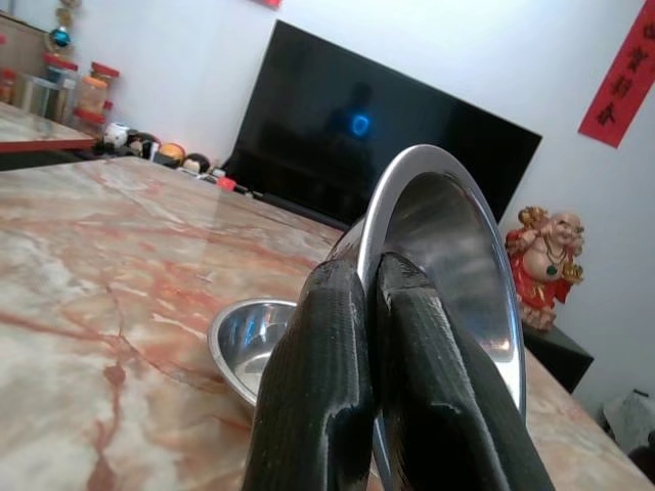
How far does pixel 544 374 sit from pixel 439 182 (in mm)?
601

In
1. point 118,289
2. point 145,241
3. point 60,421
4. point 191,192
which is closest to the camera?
point 60,421

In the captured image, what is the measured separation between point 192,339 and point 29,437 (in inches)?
6.03

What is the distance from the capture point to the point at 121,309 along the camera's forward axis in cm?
37.8

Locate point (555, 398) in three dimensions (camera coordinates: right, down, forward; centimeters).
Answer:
(30.8, 20.7, 56.7)

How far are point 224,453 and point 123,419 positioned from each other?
0.068 meters

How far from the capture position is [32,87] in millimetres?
1347

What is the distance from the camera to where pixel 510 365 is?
186mm

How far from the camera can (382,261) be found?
0.097 meters

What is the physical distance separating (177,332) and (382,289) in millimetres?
337

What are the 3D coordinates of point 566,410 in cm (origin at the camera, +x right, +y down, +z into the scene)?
(31.1, 21.5, 54.4)

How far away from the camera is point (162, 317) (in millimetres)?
390

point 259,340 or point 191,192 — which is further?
point 191,192

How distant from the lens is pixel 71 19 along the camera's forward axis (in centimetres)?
159.3

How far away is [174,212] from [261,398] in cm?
69.0

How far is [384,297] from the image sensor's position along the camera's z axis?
3.04 inches

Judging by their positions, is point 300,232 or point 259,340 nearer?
point 259,340

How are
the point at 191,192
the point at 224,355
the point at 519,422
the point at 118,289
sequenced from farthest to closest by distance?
1. the point at 191,192
2. the point at 118,289
3. the point at 224,355
4. the point at 519,422

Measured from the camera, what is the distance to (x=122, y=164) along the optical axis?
89.3cm

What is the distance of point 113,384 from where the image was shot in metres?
0.289

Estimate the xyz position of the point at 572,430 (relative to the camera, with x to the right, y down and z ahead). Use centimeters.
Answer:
(29.0, 21.9, 49.5)

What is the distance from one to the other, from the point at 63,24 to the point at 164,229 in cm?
151.4

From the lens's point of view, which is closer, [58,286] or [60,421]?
[60,421]
